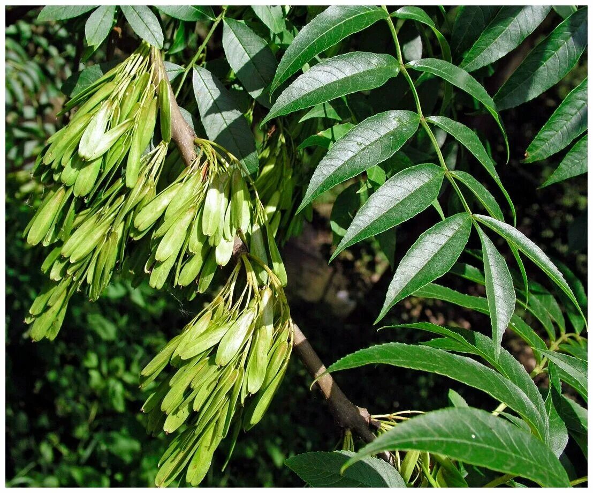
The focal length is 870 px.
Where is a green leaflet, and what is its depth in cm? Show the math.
Position in the image: (475, 443)
Endpoints: (377, 438), (559, 461)
Size in the image = sqrt((559 - 377)**2 + (461 - 438)**2) = 183 px
Actual size ~ 7.1 cm
Distance = focal length * actual size / size in the image = 870 * 7.1 / 183 = 33.8 cm
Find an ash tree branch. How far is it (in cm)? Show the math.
Position in the image: (302, 344)
Endpoints: (157, 53), (390, 463)
Size in the image = sqrt((390 - 157)**2 + (463 - 53)**2) = 472 px
Actual size ~ 24.7 cm
Distance = focal length * actual size / size in the image = 870 * 24.7 / 472 = 45.5 cm
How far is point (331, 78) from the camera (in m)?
0.434
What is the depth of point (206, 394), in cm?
42.4
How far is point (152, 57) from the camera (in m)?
0.475
